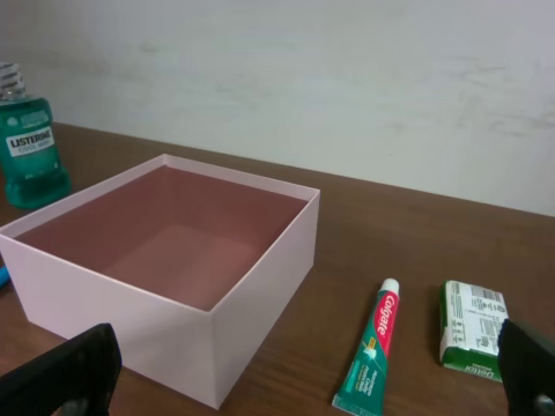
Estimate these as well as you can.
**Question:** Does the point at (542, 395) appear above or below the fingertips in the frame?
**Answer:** Below

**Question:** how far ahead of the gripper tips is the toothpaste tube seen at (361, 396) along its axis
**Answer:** 11.3cm

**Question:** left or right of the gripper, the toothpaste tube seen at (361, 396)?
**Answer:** Right

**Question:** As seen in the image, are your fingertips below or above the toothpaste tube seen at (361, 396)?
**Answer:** Above

